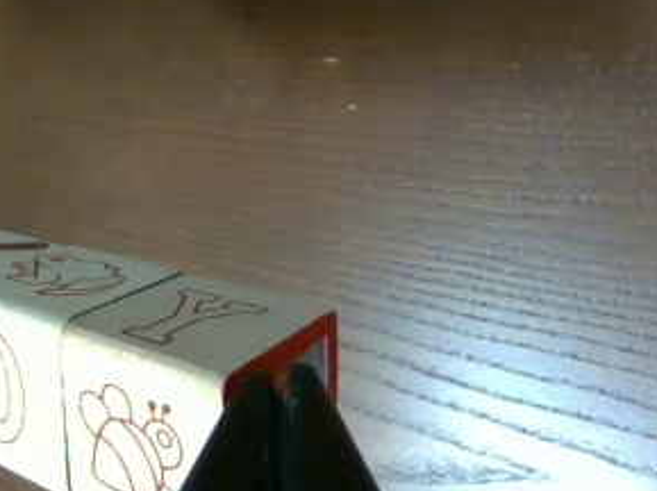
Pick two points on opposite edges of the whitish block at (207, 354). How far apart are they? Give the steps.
Real size ≈ 4.1 cm
Endpoints: (68, 457), (284, 298)
Size in the image = √((284 - 68)² + (457 - 298)²) = 268 px
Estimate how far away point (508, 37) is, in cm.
22.0
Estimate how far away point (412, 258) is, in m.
0.240
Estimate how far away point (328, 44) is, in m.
0.251
